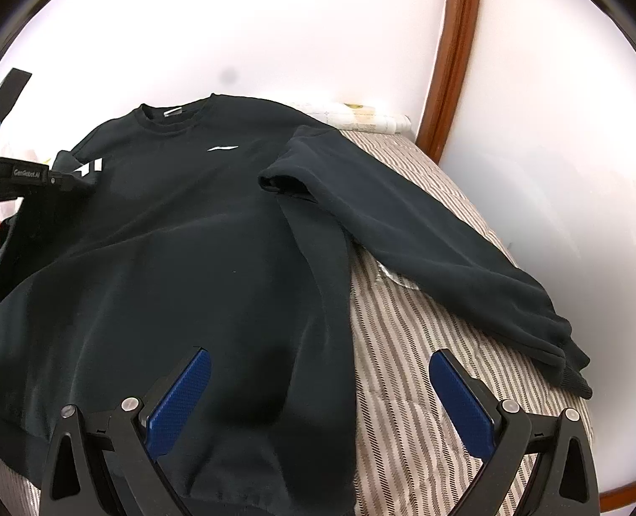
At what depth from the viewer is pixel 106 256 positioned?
0.174 m

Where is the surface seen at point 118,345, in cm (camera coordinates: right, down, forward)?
(-13.6, 5.6, 13.0)

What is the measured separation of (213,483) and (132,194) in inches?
11.95

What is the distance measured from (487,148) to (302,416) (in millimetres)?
544

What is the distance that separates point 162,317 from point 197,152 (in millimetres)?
279

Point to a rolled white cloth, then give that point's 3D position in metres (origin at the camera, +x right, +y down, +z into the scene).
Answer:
[357, 116], at (0.078, -0.287, 0.465)

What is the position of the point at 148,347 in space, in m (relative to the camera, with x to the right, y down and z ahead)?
(-0.111, 0.056, 0.136)

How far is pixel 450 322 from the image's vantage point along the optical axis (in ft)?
0.585

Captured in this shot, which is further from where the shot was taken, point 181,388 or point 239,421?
point 239,421

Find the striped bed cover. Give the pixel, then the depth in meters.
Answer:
(420, 388), 0.141 meters

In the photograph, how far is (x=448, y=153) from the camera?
517mm

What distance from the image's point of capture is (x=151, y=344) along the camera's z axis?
13.8 cm

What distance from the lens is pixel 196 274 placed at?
180 mm

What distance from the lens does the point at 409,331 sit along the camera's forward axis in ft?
0.560

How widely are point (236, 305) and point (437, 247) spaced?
0.176 meters

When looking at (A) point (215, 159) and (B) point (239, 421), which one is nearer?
(B) point (239, 421)

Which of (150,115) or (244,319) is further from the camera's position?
(150,115)

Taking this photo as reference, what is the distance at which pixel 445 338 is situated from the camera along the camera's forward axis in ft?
0.550

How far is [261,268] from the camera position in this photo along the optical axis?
0.194 metres
